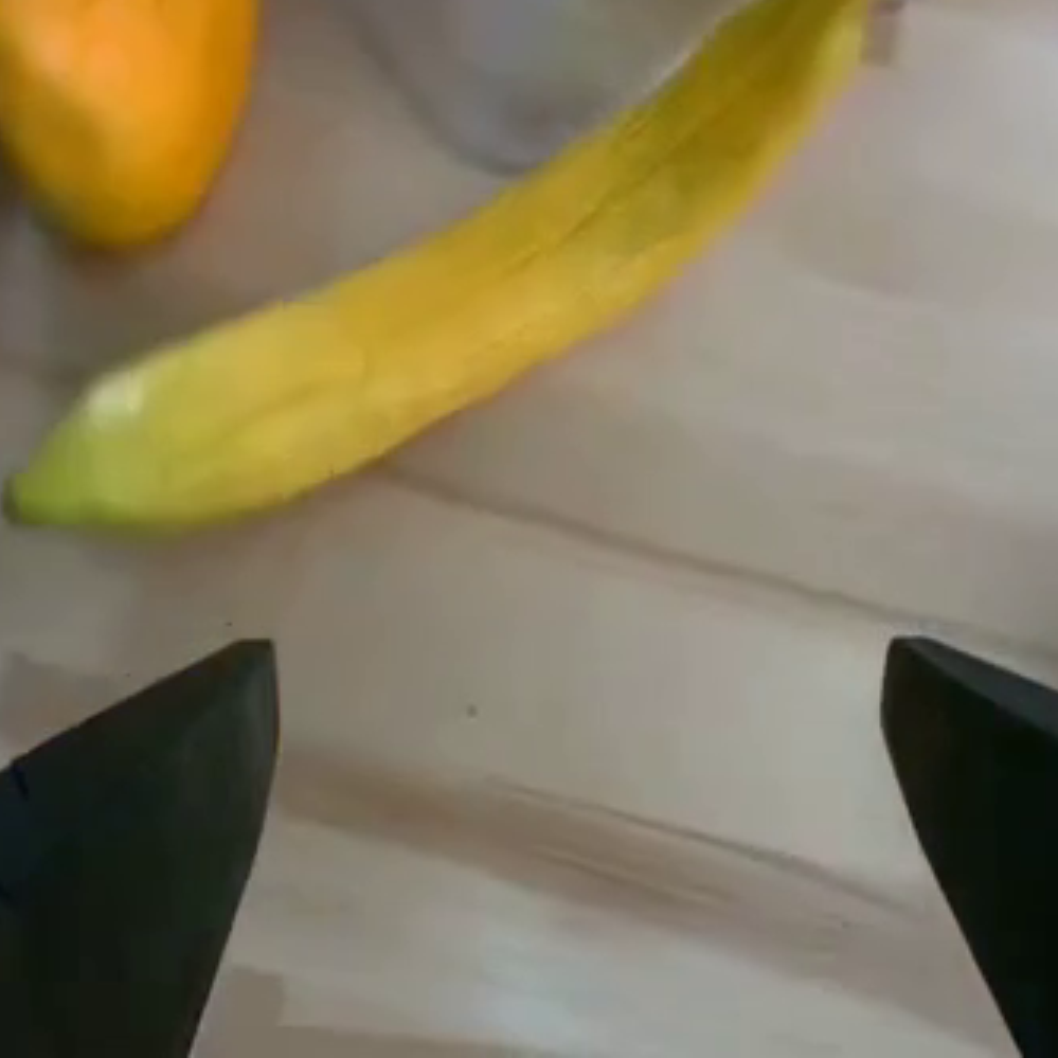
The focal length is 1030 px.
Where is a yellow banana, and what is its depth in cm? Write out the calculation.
Position in the image: (271, 405)
Opposite edges: (85, 523), (863, 30)
Apparent span = √((863 − 85)² + (523 − 30)²) = 921 px
Physical span ≈ 16.3 cm
Depth = focal length × physical span / apparent span = 1030 × 16.3 / 921 = 18.2 cm
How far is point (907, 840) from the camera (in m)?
0.214
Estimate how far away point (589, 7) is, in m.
0.258
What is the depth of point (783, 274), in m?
0.246
